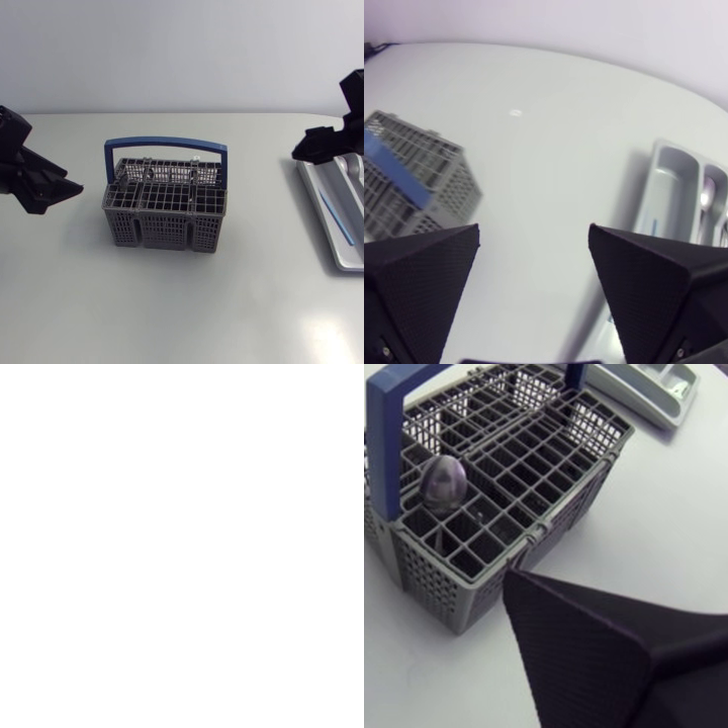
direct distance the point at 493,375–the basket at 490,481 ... 13.3 centimeters
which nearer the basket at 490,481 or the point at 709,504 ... The basket at 490,481
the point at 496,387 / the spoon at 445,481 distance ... 13.6 centimeters
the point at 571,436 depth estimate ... 26.5 centimeters
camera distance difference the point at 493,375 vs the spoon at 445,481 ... 9.4 centimeters
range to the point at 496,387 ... 27.7 centimeters
